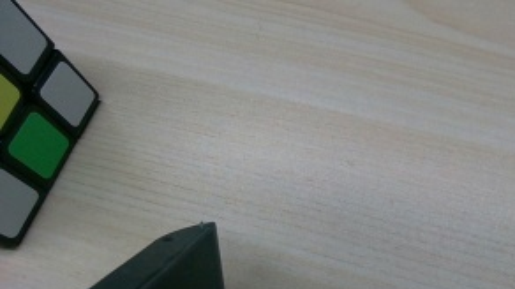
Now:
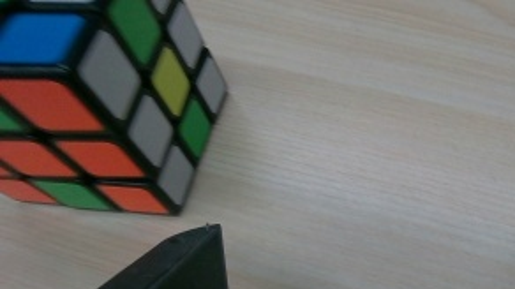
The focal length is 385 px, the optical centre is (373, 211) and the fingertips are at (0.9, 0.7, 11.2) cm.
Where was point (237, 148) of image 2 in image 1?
[99, 167]
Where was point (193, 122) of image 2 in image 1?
[34, 138]
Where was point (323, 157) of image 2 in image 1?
[197, 177]
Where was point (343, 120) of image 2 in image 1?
[226, 133]
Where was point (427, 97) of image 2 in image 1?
[328, 105]
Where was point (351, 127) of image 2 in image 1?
[235, 141]
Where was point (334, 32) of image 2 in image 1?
[233, 31]
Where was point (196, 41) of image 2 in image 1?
[39, 42]
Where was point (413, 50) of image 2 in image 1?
[320, 50]
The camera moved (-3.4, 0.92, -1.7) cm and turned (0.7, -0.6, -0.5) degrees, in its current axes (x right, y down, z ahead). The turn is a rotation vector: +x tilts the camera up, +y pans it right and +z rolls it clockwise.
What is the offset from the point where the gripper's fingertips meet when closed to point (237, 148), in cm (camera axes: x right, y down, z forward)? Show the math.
In image 1: (99, 167)
Lens distortion: small
Without the rotation = (99, 167) rotated by (-0.7, 0.6, 0.5) degrees = (106, 170)
Shift in x = 106 - 237 = -131 px
Pixels from centre = 106 - 373 = -267 px
Depth = (focal length · move right - pixels from centre · move ahead) / shift = (385 · (-3.4) - (-267) · (-1.7)) / (-131) = (-1309 - 453.9) / (-131) = -1762.9 / (-131) = 13.5 cm
Right of the camera = (x - centre x) · depth / focal length = (237 - 373) · 13.5 / 385 = -4.8 cm
Down from the camera = (y - centre y) · depth / focal length = (148 - 211) · 13.5 / 385 = -2.2 cm
From the fingertips = (right, down, depth) - fingertips = (-4.8, -2.2, 13.5) - (0.9, 0.7, 11.2) = (-5.7, -2.9, 2.3) cm
Between the fingers? no
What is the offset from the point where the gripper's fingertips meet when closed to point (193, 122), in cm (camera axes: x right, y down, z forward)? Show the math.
In image 1: (34, 138)
Lens distortion: small
Without the rotation = (34, 138) rotated by (-0.7, 0.6, 0.5) degrees = (42, 141)
Shift in x = 42 - 193 = -151 px
Pixels from centre = 42 - 373 = -331 px
Depth = (focal length · move right - pixels from centre · move ahead) / shift = (385 · (-3.4) - (-331) · (-1.7)) / (-151) = (-1309 - 562.7) / (-151) = -1871.7 / (-151) = 12.4 cm
Right of the camera = (x - centre x) · depth / focal length = (193 - 373) · 12.4 / 385 = -5.8 cm
Down from the camera = (y - centre y) · depth / focal length = (122 - 211) · 12.4 / 385 = -2.9 cm
From the fingertips = (right, down, depth) - fingertips = (-5.8, -2.9, 12.4) - (0.9, 0.7, 11.2) = (-6.7, -3.6, 1.2) cm
Between the fingers? no
